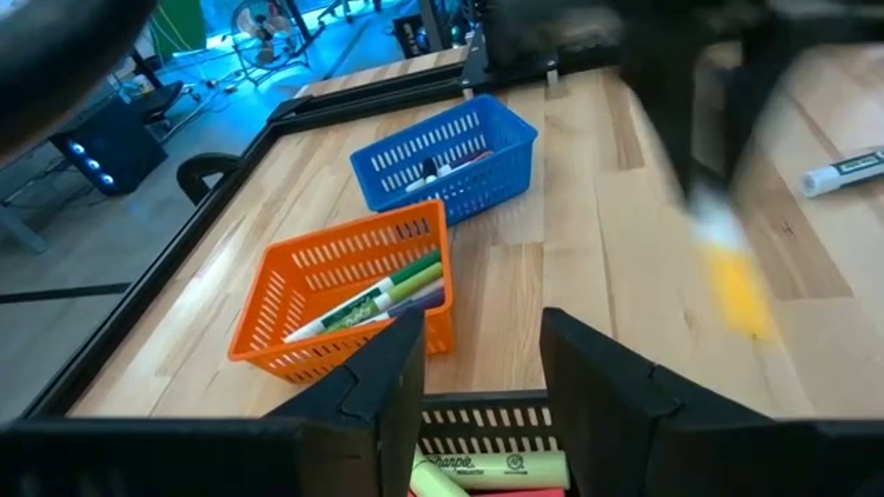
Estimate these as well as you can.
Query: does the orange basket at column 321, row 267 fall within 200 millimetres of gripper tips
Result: No.
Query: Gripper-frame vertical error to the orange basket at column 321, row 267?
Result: 83 millimetres down.
